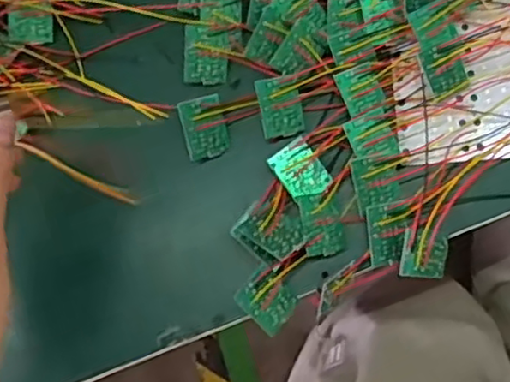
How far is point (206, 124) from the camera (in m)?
0.389
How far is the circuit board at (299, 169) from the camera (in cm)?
38.2
